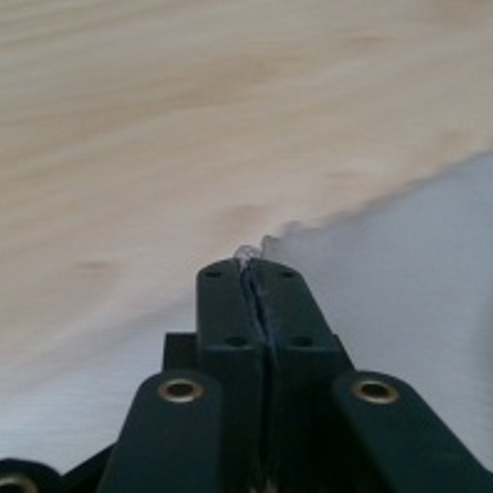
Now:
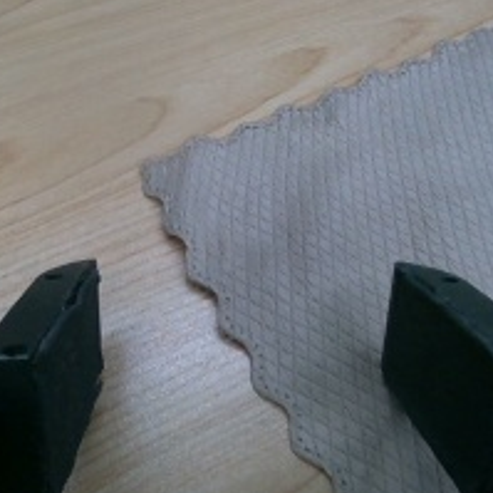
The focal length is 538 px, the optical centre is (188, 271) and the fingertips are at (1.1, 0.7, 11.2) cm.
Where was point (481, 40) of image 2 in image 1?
[408, 197]
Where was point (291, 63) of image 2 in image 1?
[234, 220]
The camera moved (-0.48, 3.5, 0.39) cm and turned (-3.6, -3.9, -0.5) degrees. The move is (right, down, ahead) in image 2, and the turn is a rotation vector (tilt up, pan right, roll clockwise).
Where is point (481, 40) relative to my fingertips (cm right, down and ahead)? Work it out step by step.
Same point in image 1: (408, 197)
Lens distortion: small
Without the rotation = (408, 197) rotated by (3.6, 3.9, 0.5) degrees = (456, 161)
Shift in y = 161 - 40 = 121 px
Pixels from centre = 161 - 271 = -110 px
Depth = (focal length * move down - pixels from centre * move ahead) / shift = (538 * 3.5 - (-110) * 0.39) / 121 = (1883 - (-42.9)) / 121 = 1925.9 / 121 = 15.9 cm
Right of the camera ~ 8.8 cm
Down from the camera ~ -6.9 cm
From the fingertips = (right, down, depth) - fingertips = (8.8, -6.9, 15.9) - (1.1, 0.7, 11.2) = (7.7, -7.6, 4.7) cm
Between the fingers? no
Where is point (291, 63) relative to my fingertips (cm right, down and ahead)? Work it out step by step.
Same point in image 1: (234, 220)
Lens distortion: small
Without the rotation = (234, 220) rotated by (3.6, 3.9, 0.5) degrees = (272, 186)
Shift in y = 186 - 63 = 123 px
Pixels from centre = 186 - 271 = -85 px
Depth = (focal length * move down - pixels from centre * move ahead) / shift = (538 * 3.5 - (-85) * 0.39) / 123 = (1883 - (-33.15)) / 123 = 1916.15 / 123 = 15.6 cm
Right of the camera = (x - centre x) * depth / focal length = (291 - 188) * 15.6 / 538 = 3.0 cm
Down from the camera = (y - centre y) * depth / focal length = (63 - 271) * 15.6 / 538 = -6.0 cm
From the fingertips = (right, down, depth) - fingertips = (3.0, -6.0, 15.6) - (1.1, 0.7, 11.2) = (1.9, -6.7, 4.4) cm
Between the fingers? no
